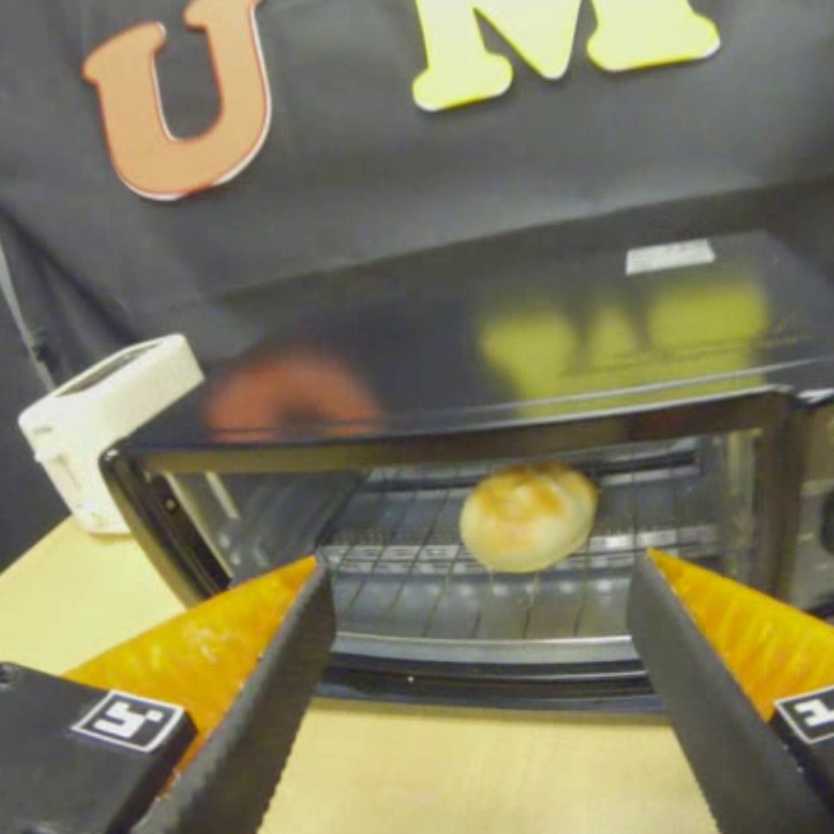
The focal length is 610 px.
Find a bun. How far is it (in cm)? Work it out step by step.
Pixel: (529, 506)
Endpoints: (460, 517), (593, 517)
Apparent span = 593 - 460 = 133 px
Real span ≈ 7.0 cm
Distance from the camera = focal length * real span / apparent span = 610 * 7.0 / 133 = 32.1 cm
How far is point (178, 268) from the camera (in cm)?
78.9
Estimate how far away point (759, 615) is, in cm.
10.6
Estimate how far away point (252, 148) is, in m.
0.720
